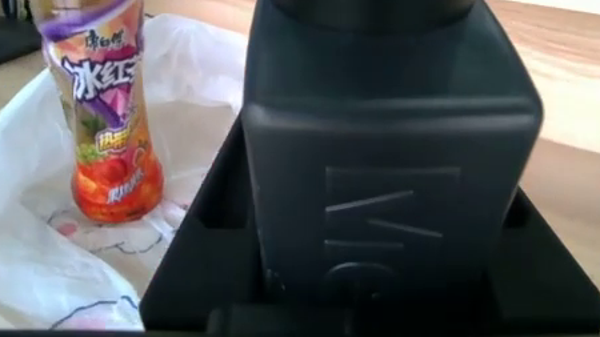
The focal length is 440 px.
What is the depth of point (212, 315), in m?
0.064
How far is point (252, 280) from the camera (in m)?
0.071
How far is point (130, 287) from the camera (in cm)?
27.6
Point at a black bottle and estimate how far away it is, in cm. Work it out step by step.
Location: (391, 113)
Edge pixels: (246, 90), (535, 90)
Span in the image = 535 - 246 = 289 px
True span: about 3.6 cm
Depth = focal length * true span / span in the image = 440 * 3.6 / 289 = 5.5 cm
